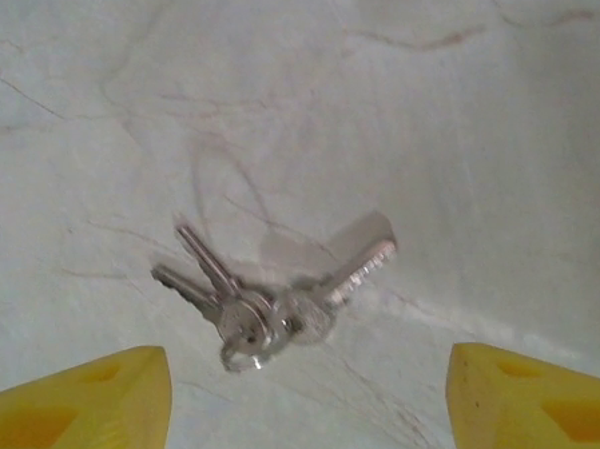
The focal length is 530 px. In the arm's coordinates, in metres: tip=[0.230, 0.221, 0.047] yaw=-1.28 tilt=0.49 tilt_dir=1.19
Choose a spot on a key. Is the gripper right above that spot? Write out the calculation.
Key: pixel (279, 306)
Where the gripper would land: (366, 295)
Offset right in the picture ≈ -0.023 m
Offset up in the picture ≈ -0.007 m
Picture right, in the arm's axes = (cos(yaw), sin(yaw)) = (cos(-1.28), sin(-1.28)) = (0.287, -0.958)
Picture up, in the arm's axes = (-sin(yaw), cos(yaw)) = (0.958, 0.287)
Move = offset right × picture right + offset up × picture up = -0.023 × (0.287, -0.958) + (-0.007) × (0.958, 0.287) = (-0.013, 0.020) m
Goal = tip + move = (0.230, 0.221) + (-0.013, 0.020) = (0.217, 0.241) m
Distance to move = √((-0.013)² + 0.020²) = 0.024 m
Lined up (within 0.02 m)? 0.024 ≥ 0.02, so no
